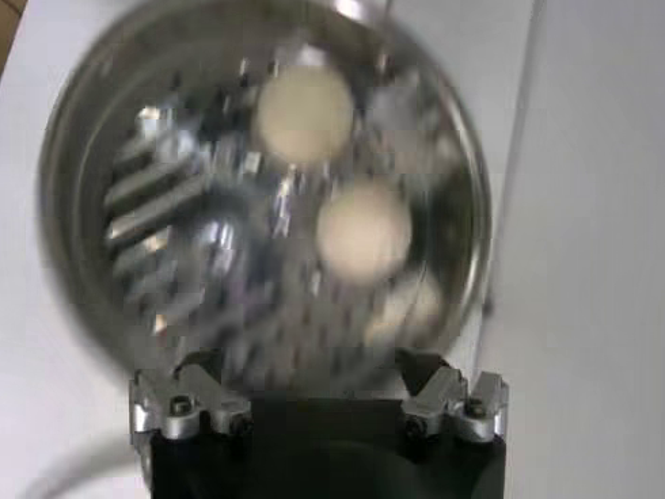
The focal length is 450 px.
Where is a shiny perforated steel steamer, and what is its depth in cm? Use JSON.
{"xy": [179, 213], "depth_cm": 33.0}
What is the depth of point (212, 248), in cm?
33.4
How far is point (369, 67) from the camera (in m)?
0.36
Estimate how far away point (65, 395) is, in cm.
43.6
